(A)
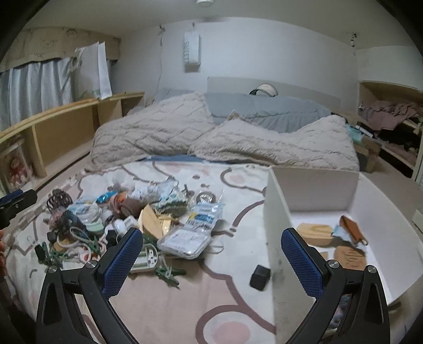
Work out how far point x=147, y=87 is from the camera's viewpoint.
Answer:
115.5 centimetres.
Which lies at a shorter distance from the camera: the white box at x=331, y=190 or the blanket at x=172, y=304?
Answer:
The blanket.
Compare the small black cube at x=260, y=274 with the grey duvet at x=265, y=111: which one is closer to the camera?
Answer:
The small black cube.
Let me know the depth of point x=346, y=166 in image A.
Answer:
38.9 centimetres.
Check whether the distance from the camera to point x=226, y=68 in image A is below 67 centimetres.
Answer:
No.
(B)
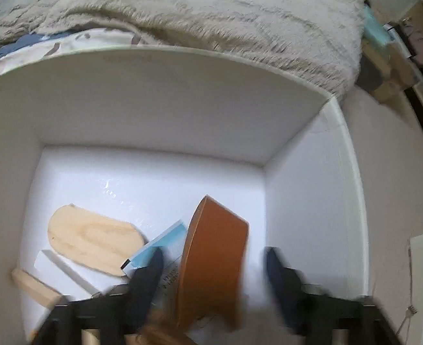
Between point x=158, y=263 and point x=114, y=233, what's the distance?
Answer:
6.2 centimetres.
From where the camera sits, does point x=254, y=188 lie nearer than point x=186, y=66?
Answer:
No.
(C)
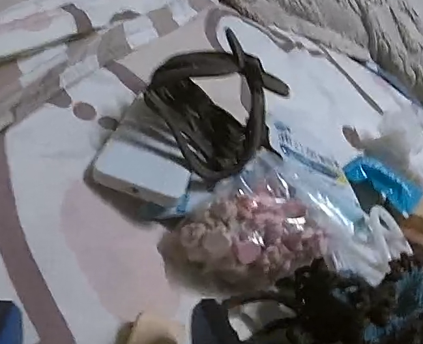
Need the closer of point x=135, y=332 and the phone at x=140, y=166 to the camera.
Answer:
Point x=135, y=332.
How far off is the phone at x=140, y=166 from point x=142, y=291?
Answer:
5.1 centimetres.
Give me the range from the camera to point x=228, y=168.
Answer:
17.8 centimetres.
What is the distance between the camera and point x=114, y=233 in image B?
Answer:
13.2 centimetres.
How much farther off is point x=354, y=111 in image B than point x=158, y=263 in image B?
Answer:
24.8 centimetres.
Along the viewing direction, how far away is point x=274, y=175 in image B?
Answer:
18.2 centimetres.
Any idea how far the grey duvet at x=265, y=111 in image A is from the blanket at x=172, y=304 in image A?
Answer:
94.9 centimetres.
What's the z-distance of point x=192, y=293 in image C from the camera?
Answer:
15.5 centimetres.
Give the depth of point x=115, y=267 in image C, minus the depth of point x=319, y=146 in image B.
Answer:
2.5 centimetres.
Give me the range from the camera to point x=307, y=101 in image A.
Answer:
82.7 centimetres.
